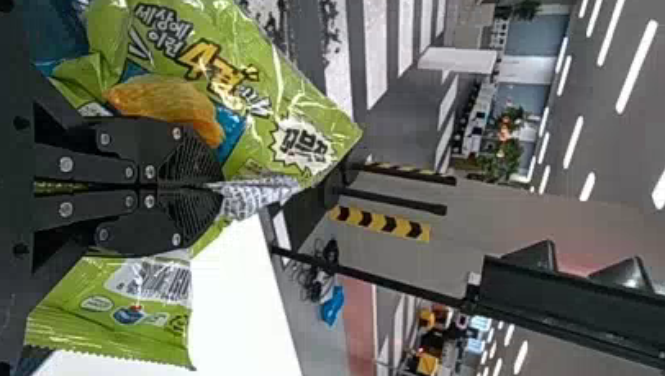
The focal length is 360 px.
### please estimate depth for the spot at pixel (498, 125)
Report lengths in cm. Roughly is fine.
~1017 centimetres

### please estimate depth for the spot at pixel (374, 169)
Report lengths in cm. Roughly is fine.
~296 centimetres

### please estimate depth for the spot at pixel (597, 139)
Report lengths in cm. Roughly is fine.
~602 centimetres

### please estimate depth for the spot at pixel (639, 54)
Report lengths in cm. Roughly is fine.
~483 centimetres

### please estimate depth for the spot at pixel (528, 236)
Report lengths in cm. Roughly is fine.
~247 centimetres

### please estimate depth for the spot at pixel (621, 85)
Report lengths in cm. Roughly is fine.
~537 centimetres

